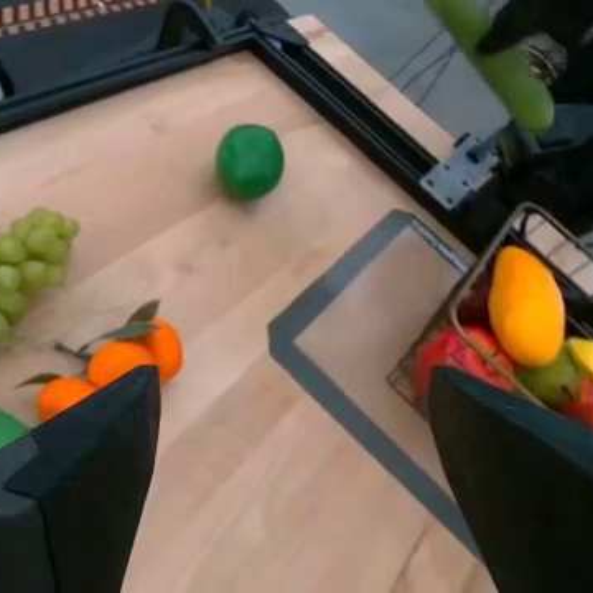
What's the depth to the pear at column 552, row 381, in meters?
0.437 m.
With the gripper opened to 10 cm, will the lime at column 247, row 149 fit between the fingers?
yes
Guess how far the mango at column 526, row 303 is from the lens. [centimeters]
The depth is 44.1 cm.
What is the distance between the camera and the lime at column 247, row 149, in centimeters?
The lime at column 247, row 149 sits about 49.5 cm away.
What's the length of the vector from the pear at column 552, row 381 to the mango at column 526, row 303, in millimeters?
I'd say 67 mm.
